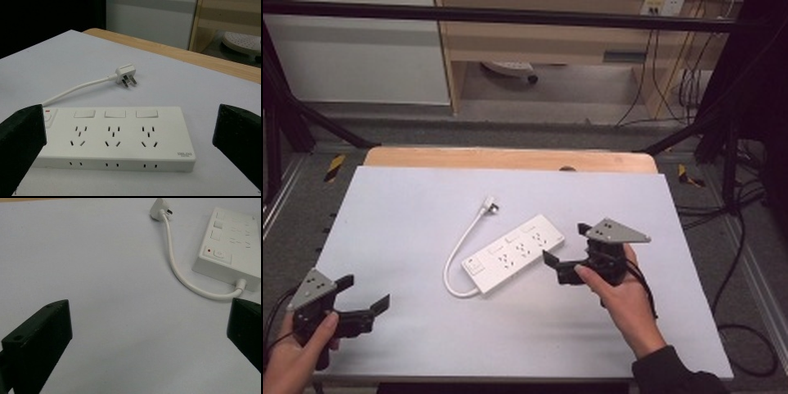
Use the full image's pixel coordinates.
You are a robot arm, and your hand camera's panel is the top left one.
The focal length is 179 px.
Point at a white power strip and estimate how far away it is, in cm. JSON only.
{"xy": [113, 137], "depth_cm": 22.1}
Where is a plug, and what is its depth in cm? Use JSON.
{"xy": [125, 75], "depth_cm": 32.7}
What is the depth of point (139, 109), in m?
0.255
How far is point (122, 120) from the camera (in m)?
0.241
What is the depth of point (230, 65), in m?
0.402
